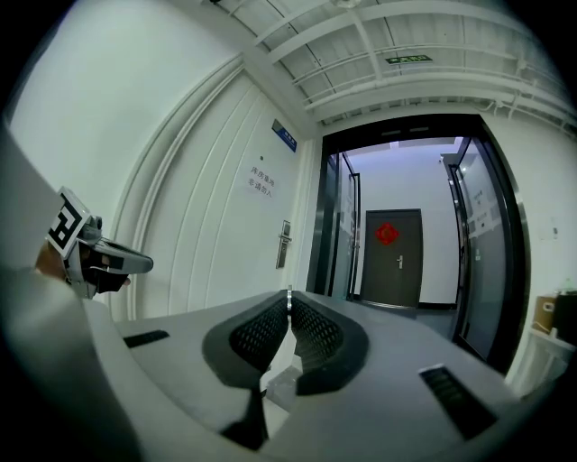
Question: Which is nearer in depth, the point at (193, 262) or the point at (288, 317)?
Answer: the point at (288, 317)

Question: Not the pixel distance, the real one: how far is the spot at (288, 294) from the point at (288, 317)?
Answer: 21mm

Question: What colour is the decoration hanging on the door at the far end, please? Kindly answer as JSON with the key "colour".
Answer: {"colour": "red"}

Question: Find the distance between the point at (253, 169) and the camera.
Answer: 706mm

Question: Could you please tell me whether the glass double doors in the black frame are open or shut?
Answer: They are open.

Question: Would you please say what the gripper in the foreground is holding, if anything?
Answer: Nothing, it appears empty.

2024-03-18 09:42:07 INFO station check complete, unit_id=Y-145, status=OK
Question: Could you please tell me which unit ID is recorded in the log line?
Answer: The unit ID recorded in the log line is Y-145.

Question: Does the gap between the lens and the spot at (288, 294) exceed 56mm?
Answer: yes

